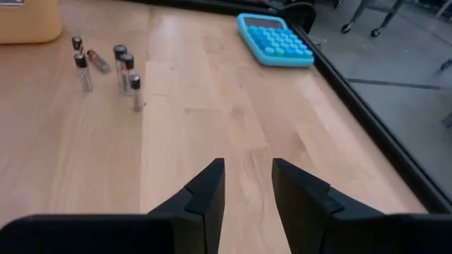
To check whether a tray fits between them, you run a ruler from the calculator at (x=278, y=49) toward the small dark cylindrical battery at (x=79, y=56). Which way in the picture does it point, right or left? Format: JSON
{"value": "left"}
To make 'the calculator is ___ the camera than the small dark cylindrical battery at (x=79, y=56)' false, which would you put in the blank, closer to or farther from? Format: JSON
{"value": "closer to"}
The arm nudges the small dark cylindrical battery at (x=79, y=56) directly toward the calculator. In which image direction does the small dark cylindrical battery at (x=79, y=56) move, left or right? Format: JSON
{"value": "right"}
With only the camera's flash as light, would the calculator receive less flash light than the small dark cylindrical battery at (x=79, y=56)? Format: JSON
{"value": "yes"}
